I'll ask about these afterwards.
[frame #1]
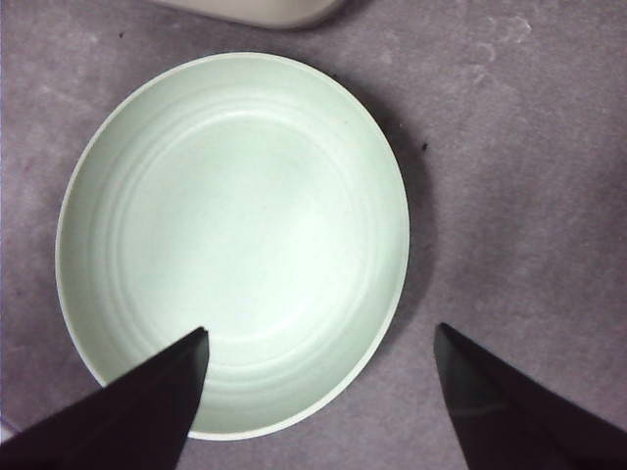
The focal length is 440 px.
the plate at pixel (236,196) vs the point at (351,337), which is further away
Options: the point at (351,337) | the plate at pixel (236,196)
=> the plate at pixel (236,196)
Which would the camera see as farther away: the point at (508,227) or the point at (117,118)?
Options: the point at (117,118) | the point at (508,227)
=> the point at (117,118)
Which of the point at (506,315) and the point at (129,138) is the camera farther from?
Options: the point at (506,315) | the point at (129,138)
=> the point at (129,138)
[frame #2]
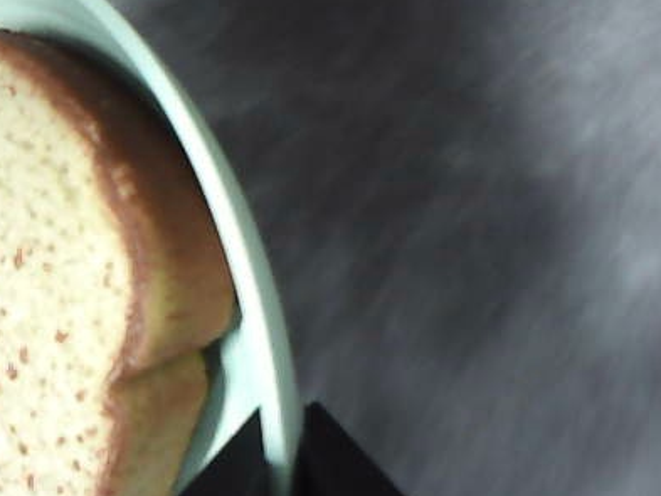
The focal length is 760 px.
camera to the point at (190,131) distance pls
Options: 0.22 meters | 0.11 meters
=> 0.11 meters
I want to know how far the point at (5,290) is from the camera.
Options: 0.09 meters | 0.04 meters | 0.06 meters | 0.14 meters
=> 0.14 meters
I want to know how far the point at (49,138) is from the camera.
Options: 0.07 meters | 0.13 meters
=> 0.13 meters
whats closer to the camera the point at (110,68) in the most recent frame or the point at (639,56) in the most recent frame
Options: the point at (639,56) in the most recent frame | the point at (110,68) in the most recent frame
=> the point at (110,68) in the most recent frame
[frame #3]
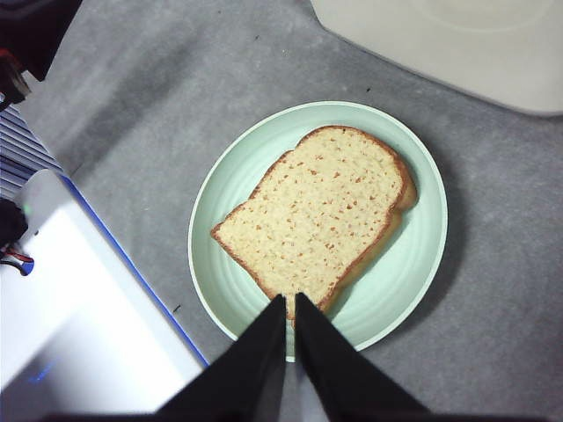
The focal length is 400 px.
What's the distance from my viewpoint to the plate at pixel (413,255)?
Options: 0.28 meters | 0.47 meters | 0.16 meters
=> 0.28 meters
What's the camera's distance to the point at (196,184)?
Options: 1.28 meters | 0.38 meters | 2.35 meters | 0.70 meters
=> 0.38 meters
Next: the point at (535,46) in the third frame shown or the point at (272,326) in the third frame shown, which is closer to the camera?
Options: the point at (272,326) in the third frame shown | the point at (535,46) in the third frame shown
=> the point at (272,326) in the third frame shown
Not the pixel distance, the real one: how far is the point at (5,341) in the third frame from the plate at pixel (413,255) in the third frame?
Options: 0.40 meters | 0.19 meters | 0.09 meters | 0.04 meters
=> 0.40 meters
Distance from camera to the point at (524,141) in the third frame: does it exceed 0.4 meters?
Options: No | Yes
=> No
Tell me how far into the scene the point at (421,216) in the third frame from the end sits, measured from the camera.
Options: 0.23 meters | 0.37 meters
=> 0.23 meters
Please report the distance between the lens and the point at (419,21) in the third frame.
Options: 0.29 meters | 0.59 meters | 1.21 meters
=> 0.29 meters
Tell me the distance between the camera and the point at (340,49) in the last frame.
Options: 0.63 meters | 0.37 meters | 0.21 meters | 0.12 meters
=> 0.37 meters
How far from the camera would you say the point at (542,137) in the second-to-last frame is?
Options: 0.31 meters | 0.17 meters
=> 0.17 meters
